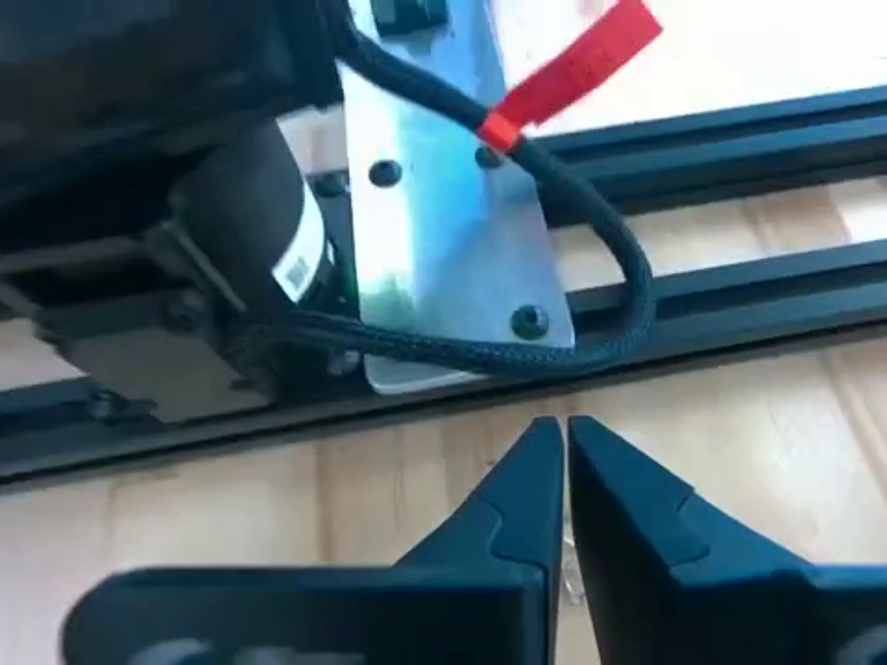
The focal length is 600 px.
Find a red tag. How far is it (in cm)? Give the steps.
Position in the image: (514, 113)
Edge pixels: (554, 59), (583, 95)
Size in pixels = √((583 − 554)² + (95 − 59)²) = 46 px
Physical size ≈ 1.1 cm
Depth = focal length × physical size / size in pixels = 600 × 1.1 / 46 = 14.3 cm
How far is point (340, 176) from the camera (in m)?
0.17
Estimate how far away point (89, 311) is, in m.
0.10
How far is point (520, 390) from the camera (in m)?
0.17
